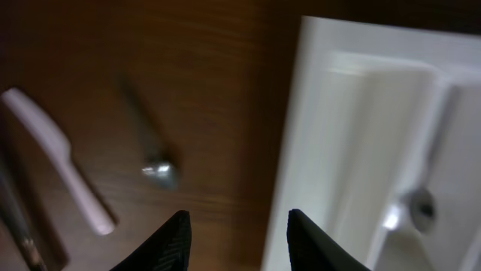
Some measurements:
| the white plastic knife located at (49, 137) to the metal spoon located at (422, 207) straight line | 379 mm |
